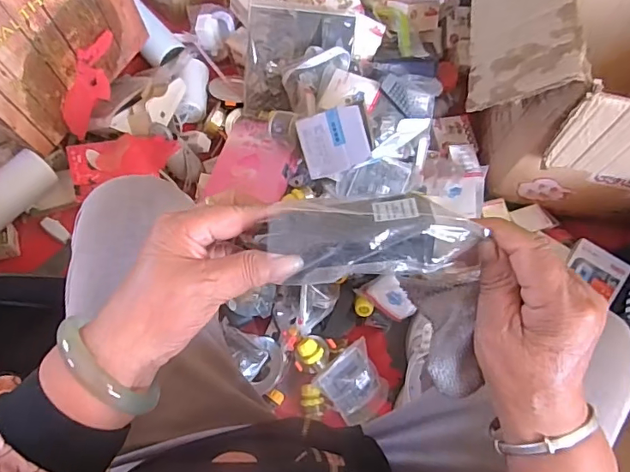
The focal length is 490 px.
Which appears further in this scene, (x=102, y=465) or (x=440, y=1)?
(x=440, y=1)

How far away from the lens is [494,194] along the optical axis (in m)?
0.938

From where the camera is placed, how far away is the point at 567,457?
0.273 meters

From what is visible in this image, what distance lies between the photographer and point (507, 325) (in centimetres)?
27.0

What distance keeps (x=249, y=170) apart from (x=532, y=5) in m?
0.499

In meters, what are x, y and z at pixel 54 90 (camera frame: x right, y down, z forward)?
(-0.425, -0.236, 0.780)

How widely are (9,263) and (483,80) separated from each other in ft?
2.907

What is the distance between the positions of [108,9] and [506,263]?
0.786 metres

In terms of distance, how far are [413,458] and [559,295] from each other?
25.3cm

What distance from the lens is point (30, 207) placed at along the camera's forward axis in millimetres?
863

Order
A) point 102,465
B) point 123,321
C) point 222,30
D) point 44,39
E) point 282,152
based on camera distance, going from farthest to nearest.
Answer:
point 222,30
point 282,152
point 44,39
point 102,465
point 123,321

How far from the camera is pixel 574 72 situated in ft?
2.201

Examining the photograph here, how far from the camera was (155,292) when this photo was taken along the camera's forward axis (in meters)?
0.256

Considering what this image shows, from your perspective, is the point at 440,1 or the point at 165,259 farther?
the point at 440,1

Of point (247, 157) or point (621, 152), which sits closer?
point (621, 152)

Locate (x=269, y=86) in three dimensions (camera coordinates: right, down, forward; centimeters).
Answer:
(-8.9, -28.4, 94.4)

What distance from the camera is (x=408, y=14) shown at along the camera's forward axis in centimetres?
98.7

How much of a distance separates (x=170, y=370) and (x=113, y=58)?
67.7cm

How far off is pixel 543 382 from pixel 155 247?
0.733ft

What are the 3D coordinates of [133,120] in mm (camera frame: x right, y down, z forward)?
(-335, -212, 888)

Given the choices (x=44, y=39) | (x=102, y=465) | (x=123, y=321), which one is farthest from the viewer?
(x=44, y=39)

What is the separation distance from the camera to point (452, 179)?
0.878 m

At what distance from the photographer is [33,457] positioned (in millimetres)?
253
